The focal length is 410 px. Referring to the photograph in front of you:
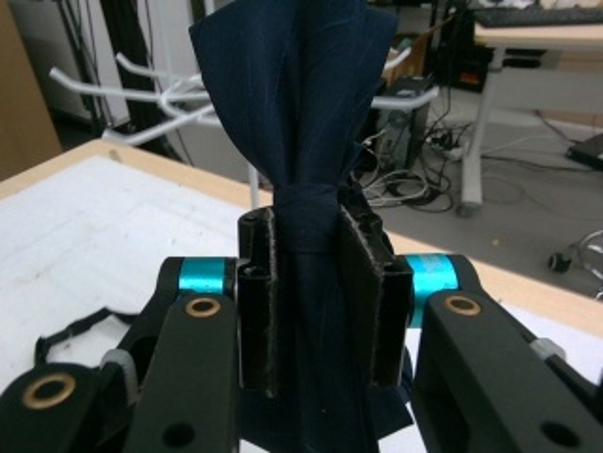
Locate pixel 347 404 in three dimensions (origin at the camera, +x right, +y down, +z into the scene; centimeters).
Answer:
(1.0, 3.9, 9.1)

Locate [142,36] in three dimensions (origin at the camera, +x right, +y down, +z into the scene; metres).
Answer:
(-0.530, -0.631, 1.312)

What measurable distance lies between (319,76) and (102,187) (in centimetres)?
53.1

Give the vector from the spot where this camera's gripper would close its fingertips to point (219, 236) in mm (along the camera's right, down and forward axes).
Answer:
(-92, 5, 346)

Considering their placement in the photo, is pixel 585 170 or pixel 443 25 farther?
pixel 443 25

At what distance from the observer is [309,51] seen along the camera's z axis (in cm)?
9.5

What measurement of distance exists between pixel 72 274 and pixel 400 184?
1.54 metres

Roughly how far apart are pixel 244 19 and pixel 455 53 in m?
2.79

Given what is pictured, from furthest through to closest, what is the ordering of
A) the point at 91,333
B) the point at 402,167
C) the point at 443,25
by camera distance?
1. the point at 443,25
2. the point at 402,167
3. the point at 91,333

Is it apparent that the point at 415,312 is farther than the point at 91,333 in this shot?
No

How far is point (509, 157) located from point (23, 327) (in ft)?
6.72

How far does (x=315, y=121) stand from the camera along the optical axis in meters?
0.10

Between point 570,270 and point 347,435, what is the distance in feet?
4.96

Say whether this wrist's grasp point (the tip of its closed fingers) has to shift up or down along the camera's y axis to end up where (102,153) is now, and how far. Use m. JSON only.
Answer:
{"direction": "up", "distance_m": 0.130}

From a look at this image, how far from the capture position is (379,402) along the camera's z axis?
9.2cm

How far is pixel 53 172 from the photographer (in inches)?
23.17

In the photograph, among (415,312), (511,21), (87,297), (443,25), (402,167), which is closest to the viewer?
(415,312)

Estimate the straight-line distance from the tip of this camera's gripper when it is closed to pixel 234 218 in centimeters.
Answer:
38.3

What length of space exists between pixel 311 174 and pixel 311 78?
0.02 metres

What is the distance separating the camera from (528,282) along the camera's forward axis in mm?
429

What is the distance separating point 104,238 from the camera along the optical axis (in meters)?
0.46

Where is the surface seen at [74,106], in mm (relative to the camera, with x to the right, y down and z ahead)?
(-1228, -649, 2102)

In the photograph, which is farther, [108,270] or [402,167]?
[402,167]

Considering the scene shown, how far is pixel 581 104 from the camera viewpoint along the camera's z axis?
161.4 cm

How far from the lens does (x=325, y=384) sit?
91 mm

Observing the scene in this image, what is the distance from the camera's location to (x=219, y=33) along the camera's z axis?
0.311 ft

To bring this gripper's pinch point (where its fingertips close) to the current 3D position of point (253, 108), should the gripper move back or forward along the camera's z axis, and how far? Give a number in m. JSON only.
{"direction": "back", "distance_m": 0.017}
